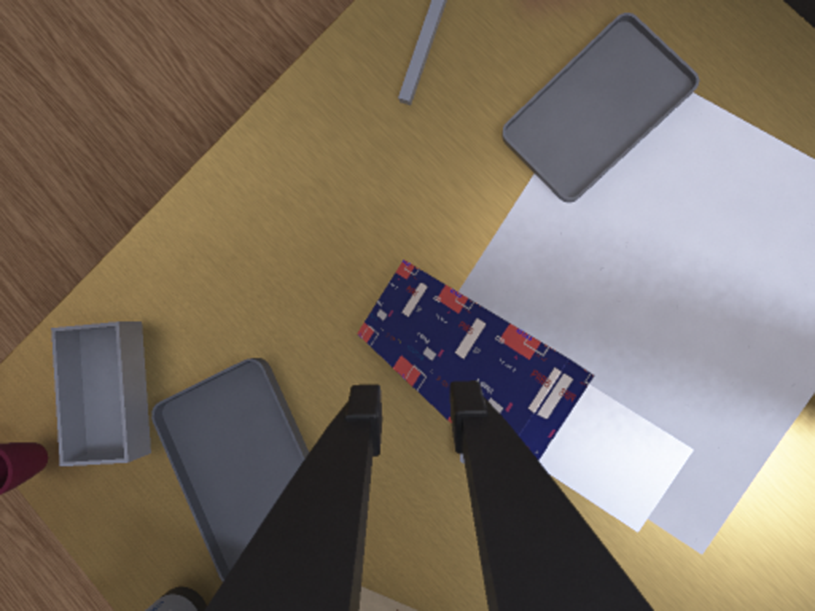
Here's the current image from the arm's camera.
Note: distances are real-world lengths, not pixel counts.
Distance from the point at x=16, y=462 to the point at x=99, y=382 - 3.6 in
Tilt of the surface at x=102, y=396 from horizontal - 0 deg
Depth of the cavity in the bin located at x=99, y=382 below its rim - 1.2 in
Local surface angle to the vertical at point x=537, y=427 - 46 deg
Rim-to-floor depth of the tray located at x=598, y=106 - 0.4 in
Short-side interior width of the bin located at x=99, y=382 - 2.3 in
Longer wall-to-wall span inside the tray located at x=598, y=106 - 5.6 in
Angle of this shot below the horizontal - 82 deg
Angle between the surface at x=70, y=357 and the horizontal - 90 deg
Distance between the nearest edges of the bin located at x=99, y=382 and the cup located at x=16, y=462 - 1.3 in
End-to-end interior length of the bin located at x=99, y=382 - 4.6 in
